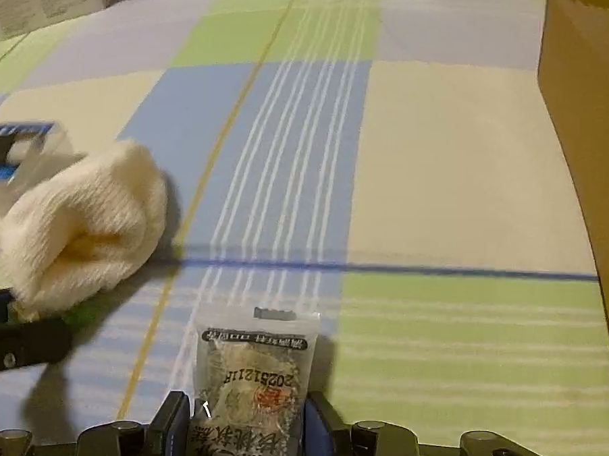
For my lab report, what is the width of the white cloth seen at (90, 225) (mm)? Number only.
53
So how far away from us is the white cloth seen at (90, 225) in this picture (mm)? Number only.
197
